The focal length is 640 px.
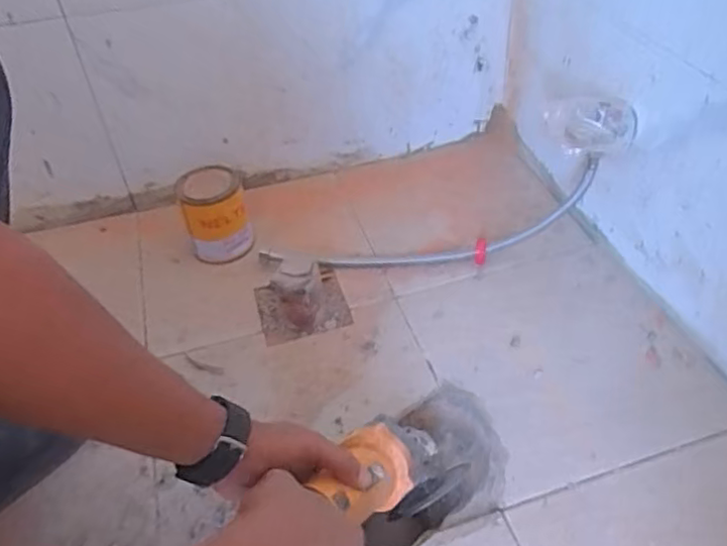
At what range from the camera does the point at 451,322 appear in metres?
0.76

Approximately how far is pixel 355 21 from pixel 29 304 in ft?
2.15

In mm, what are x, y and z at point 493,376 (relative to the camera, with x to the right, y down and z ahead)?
(142, 113, 691)

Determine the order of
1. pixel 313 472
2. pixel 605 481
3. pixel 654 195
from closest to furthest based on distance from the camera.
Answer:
pixel 313 472
pixel 605 481
pixel 654 195

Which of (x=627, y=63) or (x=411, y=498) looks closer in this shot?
(x=411, y=498)

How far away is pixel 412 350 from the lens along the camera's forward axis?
0.73m

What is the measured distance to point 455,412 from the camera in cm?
67.7

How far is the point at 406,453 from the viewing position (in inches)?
22.43

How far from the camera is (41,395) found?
403 millimetres

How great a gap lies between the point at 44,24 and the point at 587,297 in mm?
742

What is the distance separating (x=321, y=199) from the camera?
97.2 centimetres

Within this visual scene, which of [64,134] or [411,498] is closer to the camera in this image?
[411,498]

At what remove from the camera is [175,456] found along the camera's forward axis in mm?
489

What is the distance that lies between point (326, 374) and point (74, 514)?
0.27 metres

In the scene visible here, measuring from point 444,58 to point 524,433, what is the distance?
586 mm

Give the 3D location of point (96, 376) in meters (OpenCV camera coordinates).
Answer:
(-0.172, 0.067, 0.422)

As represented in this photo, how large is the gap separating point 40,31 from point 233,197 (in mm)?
305

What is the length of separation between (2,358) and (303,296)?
0.40 meters

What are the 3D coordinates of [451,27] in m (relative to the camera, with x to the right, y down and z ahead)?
(0.128, -0.354, 0.931)

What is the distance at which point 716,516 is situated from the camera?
0.56m

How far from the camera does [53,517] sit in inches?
23.99

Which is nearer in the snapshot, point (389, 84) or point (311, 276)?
point (311, 276)

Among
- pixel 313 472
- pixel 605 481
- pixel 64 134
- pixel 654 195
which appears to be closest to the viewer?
pixel 313 472
